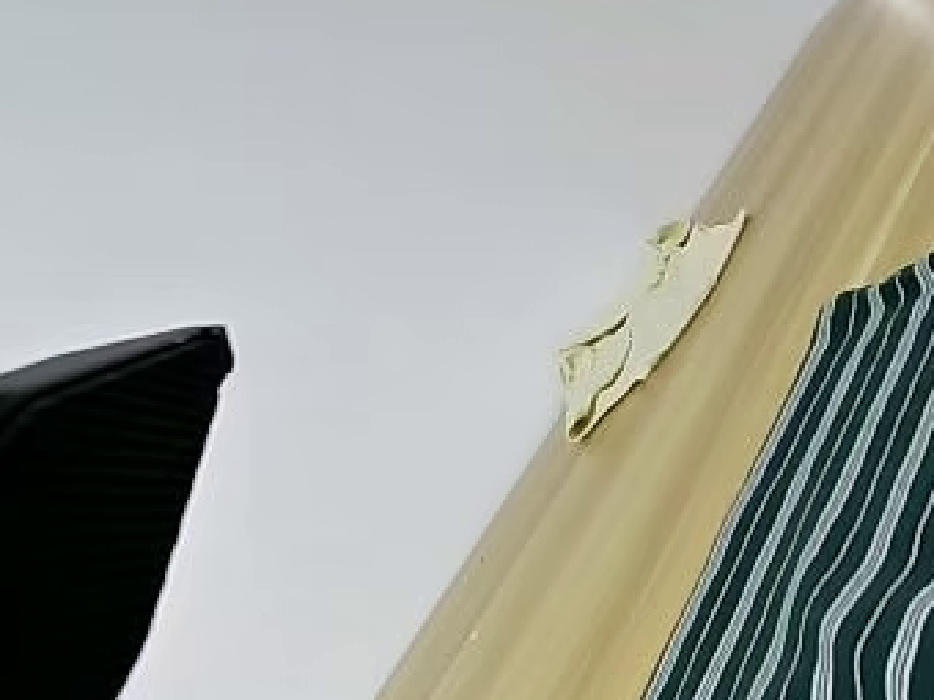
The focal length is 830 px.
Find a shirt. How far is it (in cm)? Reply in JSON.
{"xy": [905, 632], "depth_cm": 23.4}
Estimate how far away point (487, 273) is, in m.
0.766
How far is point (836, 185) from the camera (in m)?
0.545
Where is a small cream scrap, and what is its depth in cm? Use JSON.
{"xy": [646, 319], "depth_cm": 70.4}
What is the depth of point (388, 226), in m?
0.743
